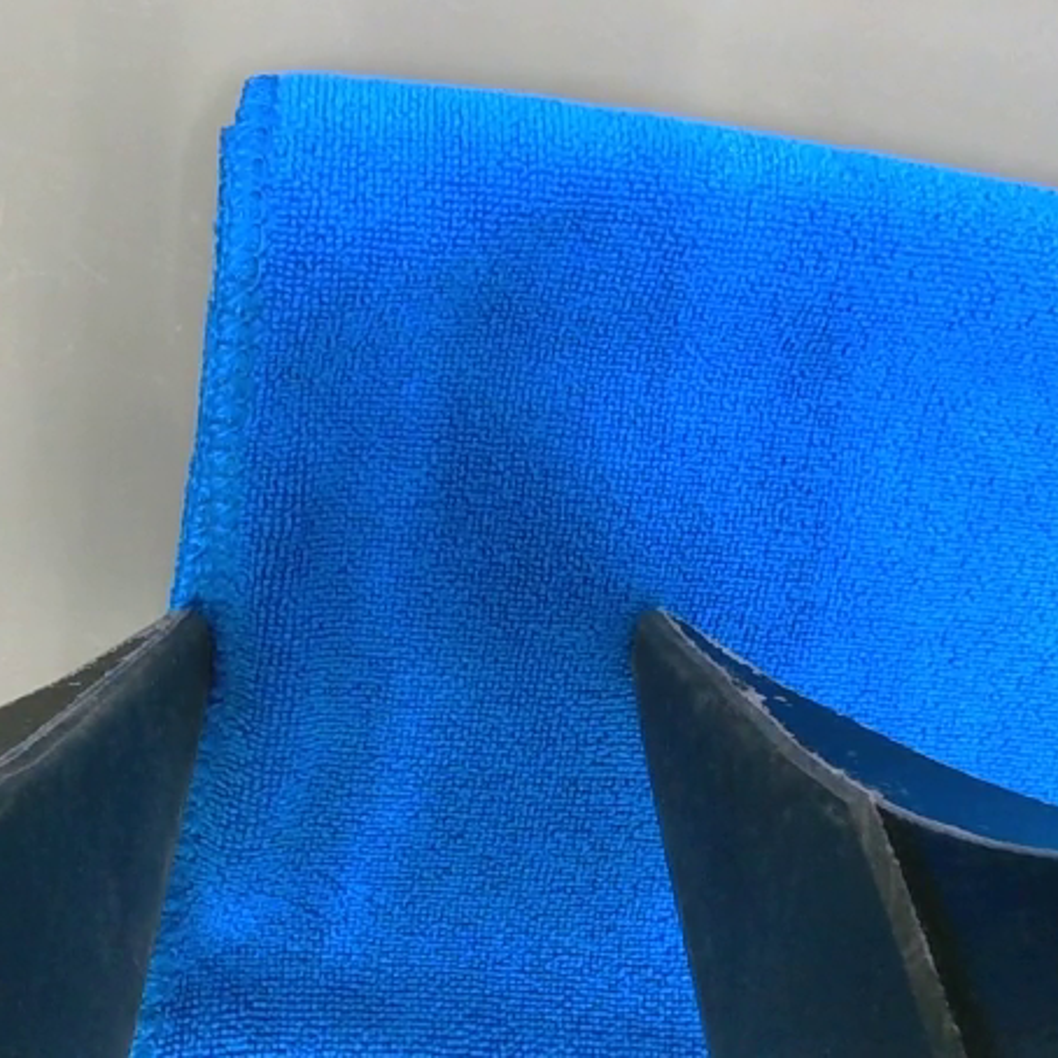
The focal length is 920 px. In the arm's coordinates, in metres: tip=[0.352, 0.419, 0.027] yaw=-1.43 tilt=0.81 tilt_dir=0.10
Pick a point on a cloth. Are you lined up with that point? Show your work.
Cloth: pixel (420, 621)
Where the gripper would land if it went straight down: (417, 630)
Gap right in the picture ≈ 0.000 m
Gap up in the picture ≈ 0.003 m
Picture right, in the arm's axes = (cos(yaw), sin(yaw)) = (cos(-1.43), sin(-1.43)) = (0.140, -0.990)
Picture up, in the arm's axes = (-sin(yaw), cos(yaw)) = (0.990, 0.140)
Move = gap right × picture right + gap up × picture up = 0.000 × (0.140, -0.990) + 0.003 × (0.990, 0.140) = (0.003, 0.000) m
New position = tip + move = (0.352, 0.419) + (0.003, 0.000) = (0.355, 0.419) m
Length of the move = √(0.003² + 0.000²) = 0.003 m
Lined up (within 0.02 m)? 0.003 < 0.02, so yes
